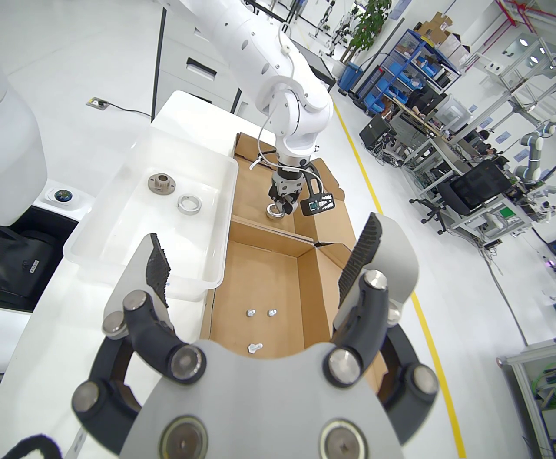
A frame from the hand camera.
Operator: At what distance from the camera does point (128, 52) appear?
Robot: 193cm
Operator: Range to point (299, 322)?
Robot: 42cm
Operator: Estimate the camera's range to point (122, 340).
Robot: 7cm
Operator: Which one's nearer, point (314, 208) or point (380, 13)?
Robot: point (314, 208)
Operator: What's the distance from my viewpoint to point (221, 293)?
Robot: 39cm
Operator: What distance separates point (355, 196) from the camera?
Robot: 244cm
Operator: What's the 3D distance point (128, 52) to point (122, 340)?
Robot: 283cm
